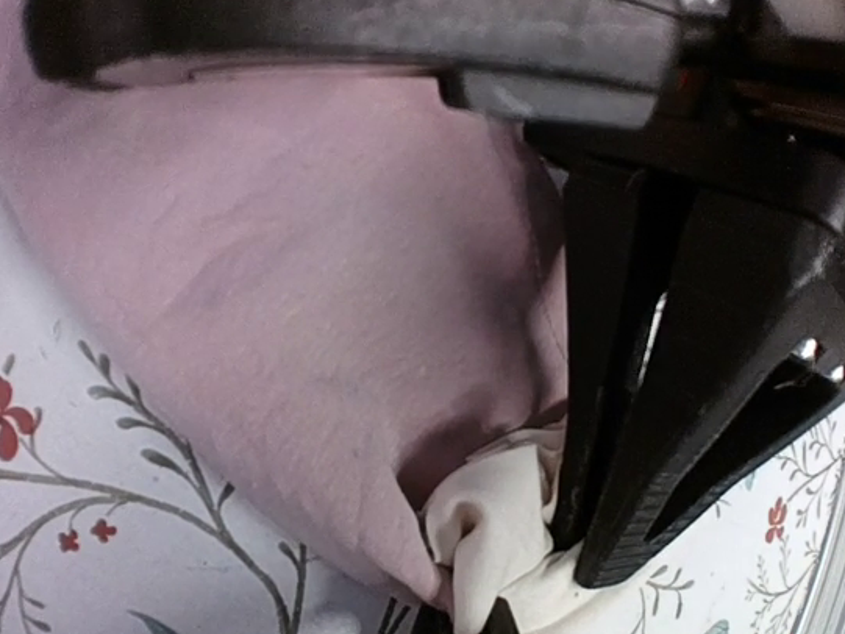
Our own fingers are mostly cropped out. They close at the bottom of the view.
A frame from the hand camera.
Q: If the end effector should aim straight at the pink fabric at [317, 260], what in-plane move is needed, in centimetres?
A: Left 2.4 cm, up 6.5 cm.
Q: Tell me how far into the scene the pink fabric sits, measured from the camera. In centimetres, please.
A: 8.3 cm.
